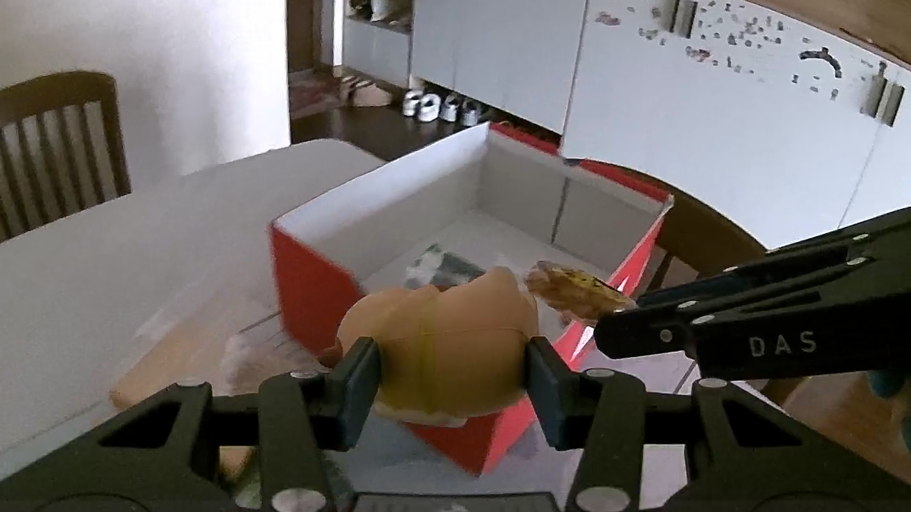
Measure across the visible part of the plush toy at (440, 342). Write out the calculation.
Physical size: about 4.3 cm
Edge pixels: (429, 285), (458, 425)
Size in the image = sqrt((458 - 429)^2 + (425 - 285)^2) = 143 px
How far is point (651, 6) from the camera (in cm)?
167.0
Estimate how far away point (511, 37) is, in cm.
215.4
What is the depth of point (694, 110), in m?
1.711
